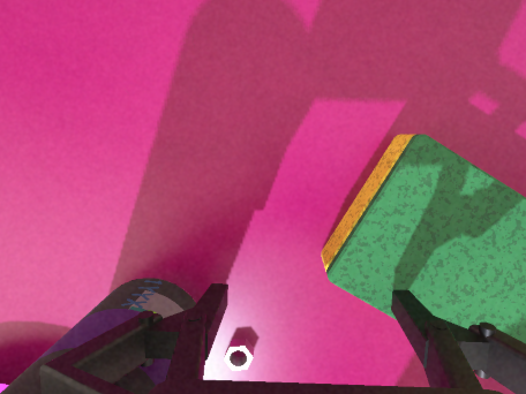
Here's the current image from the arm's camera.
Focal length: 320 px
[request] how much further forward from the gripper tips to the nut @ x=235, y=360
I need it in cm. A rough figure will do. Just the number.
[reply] 3
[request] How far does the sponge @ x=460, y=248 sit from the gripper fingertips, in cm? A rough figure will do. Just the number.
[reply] 7
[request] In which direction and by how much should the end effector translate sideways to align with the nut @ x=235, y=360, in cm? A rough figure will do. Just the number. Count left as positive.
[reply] 4
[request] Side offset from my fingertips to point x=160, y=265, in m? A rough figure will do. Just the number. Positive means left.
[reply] 0.07
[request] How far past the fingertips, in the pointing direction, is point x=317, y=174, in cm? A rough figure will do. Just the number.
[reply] 3
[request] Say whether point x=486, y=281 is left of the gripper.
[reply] no
